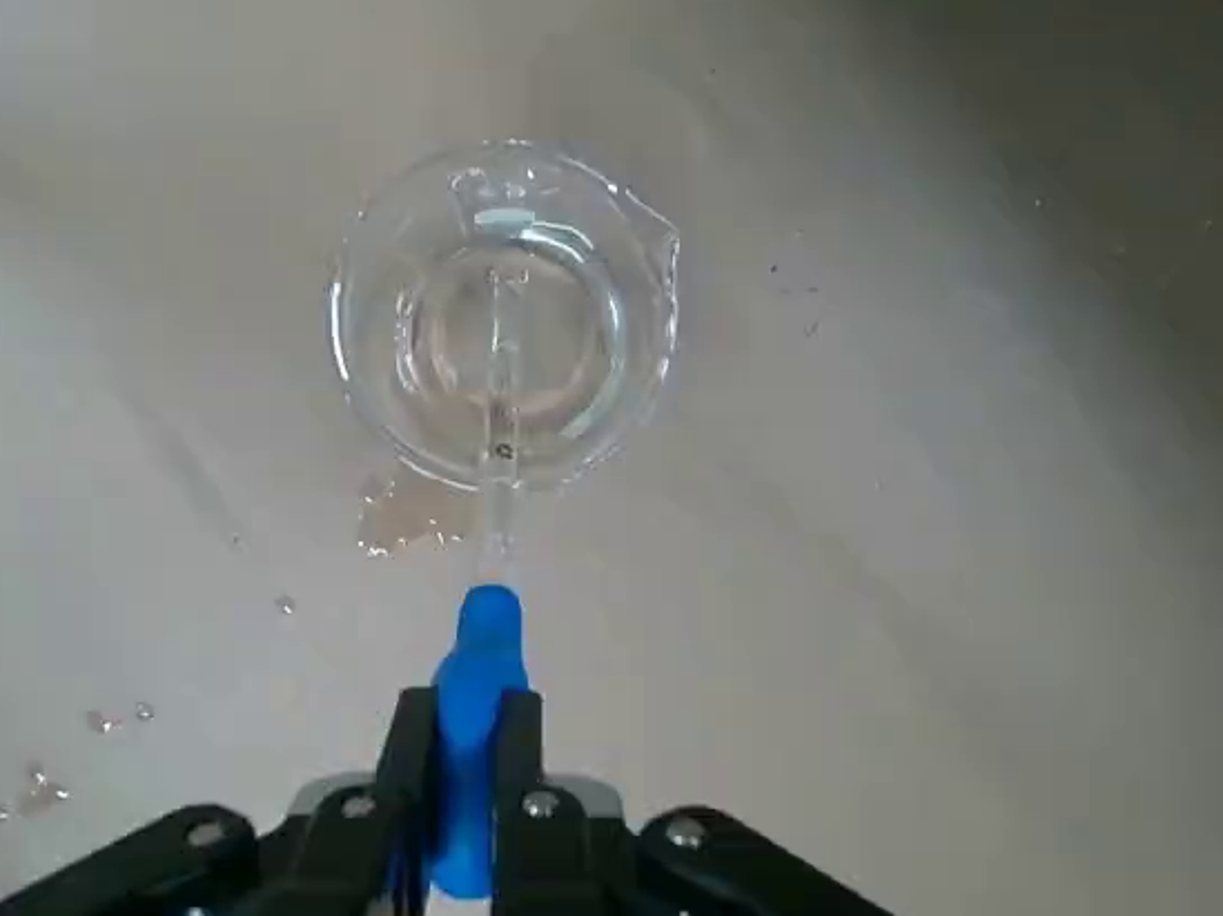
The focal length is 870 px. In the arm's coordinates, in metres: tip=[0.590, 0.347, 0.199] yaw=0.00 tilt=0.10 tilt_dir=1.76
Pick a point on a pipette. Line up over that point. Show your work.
Pipette: at (477, 658)
Where the gripper would land: (512, 559)
Gap right in the image ~ 0.001 m
Gap up in the image ~ 0.014 m (as if seen from straight overhead; perspective puts the point's pixel below the landing spot)
Image right, in the arm's axes = (cos(yaw), sin(yaw)) = (cos(0.00), sin(0.00)) = (1.000, 0.000)
Image up, in the arm's axes = (-sin(yaw), cos(yaw)) = (0.000, 1.000)
Move = gap right * image right + gap up * image up = 0.001 * (1.000, 0.000) + 0.014 * (0.000, 1.000) = (0.001, 0.014) m
Target = tip + move = (0.590, 0.347) + (0.001, 0.014) = (0.591, 0.361) m
Distance to move = sqrt(0.001**2 + 0.014**2) = 0.014 m
Lined up before moving (within 0.02 m)? 0.014 < 0.02, so yes
